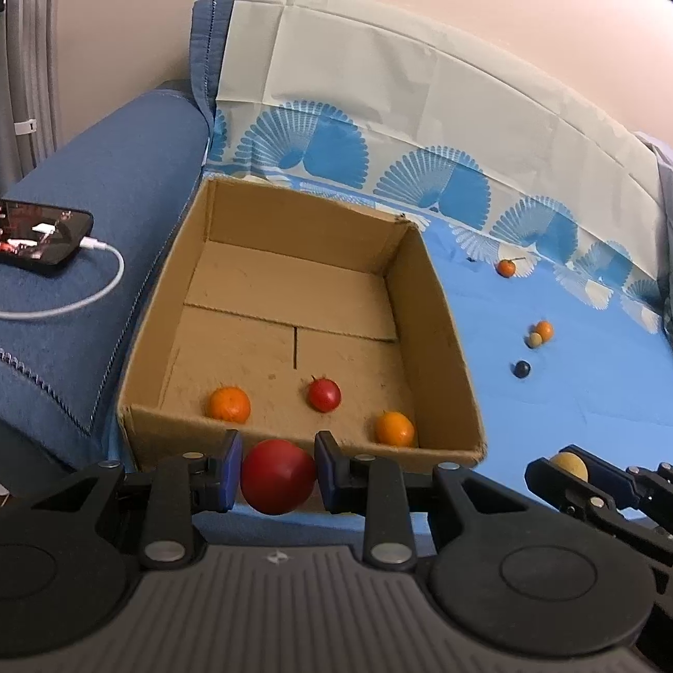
**Question:** Tell me the width of the small red fruit at <325, 394> in the real world. Reply in plain English.
**Answer:** The true width of the small red fruit at <325, 394> is 35 millimeters.

**Question:** I'd like to know which is nearer the camera: the blue cloth or the blue sofa armrest. Reply in plain English.
**Answer:** Between the blue cloth and the blue sofa armrest, the one that comes first in depth is the blue sofa armrest.

**Question:** Please tell me the depth of the dark ball at <521, 369> as seen from the camera. Reply in plain English.
**Answer:** The dark ball at <521, 369> appears at a camera distance of 504 millimeters.

**Question:** What's nearer the camera in this picture, the large red fruit at <277, 477> or the phone? Reply in plain English.
**Answer:** The nearer to the camera, of the large red fruit at <277, 477> and the phone, is the large red fruit.

**Question:** Given the stem and the open cardboard box, return the one closer to the camera. Reply in plain English.
**Answer:** Between the stem and the open cardboard box, the lens is nearest to the open cardboard box.

**Question:** Work out whether the tan ball at <533, 341> or the small red fruit at <325, 394> is the more distant one. Reply in plain English.
**Answer:** Of the tan ball at <533, 341> and the small red fruit at <325, 394>, the one with the larger depth is the tan ball.

